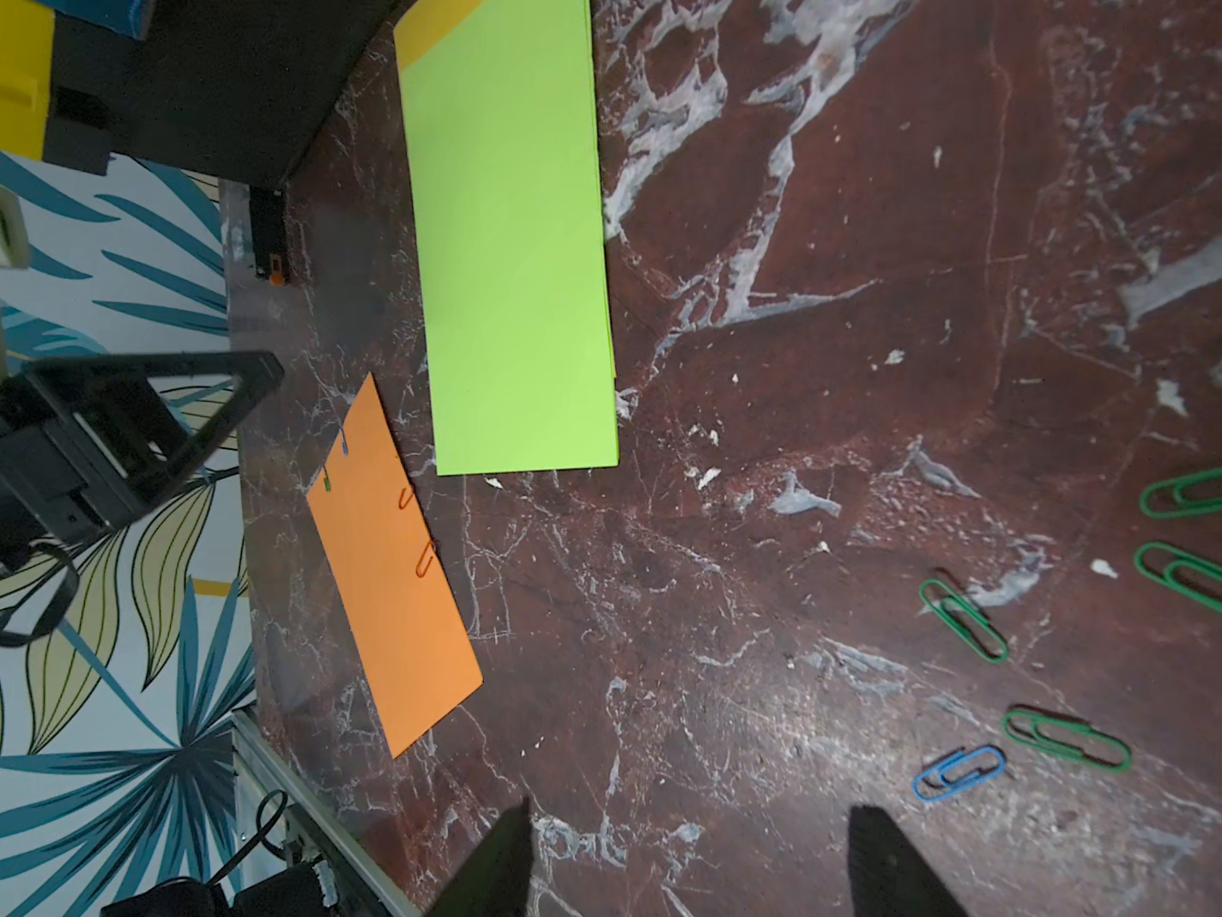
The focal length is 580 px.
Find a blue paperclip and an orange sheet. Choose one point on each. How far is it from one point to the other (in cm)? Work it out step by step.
Blue paperclip: at (944, 781), depth: about 17.2 cm
Orange sheet: at (418, 656), depth: about 38.1 cm
Difference across the image: about 25.4 cm
Depth difference = 38.1 - 17.2 = 20.9 cm
Distance = sqrt(difference across the image^2 + depth difference^2) = sqrt(25.4^2 + 20.9^2) = 32.9 cm
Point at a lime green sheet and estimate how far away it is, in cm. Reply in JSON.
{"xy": [498, 88], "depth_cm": 27.6}
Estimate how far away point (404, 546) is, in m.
0.38
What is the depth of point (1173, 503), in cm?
13.5
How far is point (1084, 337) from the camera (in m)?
0.14
